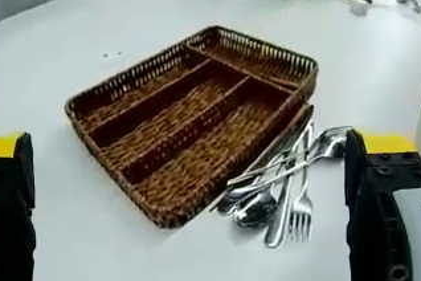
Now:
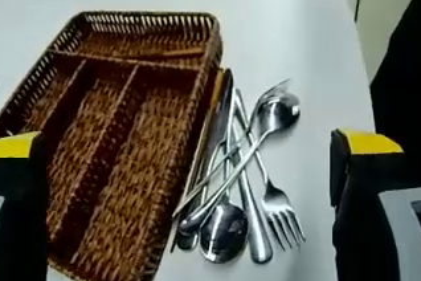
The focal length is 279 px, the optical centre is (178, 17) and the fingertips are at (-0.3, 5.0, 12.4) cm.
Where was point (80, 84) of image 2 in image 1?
[197, 76]
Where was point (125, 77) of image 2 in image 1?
[233, 83]
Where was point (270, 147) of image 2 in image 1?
[319, 167]
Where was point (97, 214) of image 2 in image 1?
[169, 164]
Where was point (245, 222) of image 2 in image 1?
[274, 209]
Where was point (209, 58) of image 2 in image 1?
[301, 91]
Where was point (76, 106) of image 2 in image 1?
[187, 90]
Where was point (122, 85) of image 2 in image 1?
[229, 88]
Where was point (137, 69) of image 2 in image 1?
[246, 79]
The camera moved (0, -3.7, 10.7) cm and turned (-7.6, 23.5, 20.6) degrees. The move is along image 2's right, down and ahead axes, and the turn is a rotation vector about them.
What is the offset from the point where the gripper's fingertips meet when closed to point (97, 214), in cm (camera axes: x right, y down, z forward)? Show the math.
Match in image 1: (169, 164)
Lens distortion: too large to triangulate
Depth by eye ≈ 22.7 cm
Right of the camera ≈ -8.3 cm
Down from the camera ≈ 20.3 cm
Offset = (right, down, depth) - fingertips = (-8.3, 20.3, 22.7) - (-0.3, 5.0, 12.4) = (-8.0, 15.3, 10.3) cm
Between the fingers? no
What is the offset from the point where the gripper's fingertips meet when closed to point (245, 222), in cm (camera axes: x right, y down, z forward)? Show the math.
Match in image 1: (274, 209)
Lens distortion: too large to triangulate
Depth by eye ≈ 19.3 cm
Right of the camera ≈ 6.0 cm
Down from the camera ≈ 18.1 cm
Offset = (right, down, depth) - fingertips = (6.0, 18.1, 19.3) - (-0.3, 5.0, 12.4) = (6.3, 13.1, 6.9) cm
Between the fingers? no
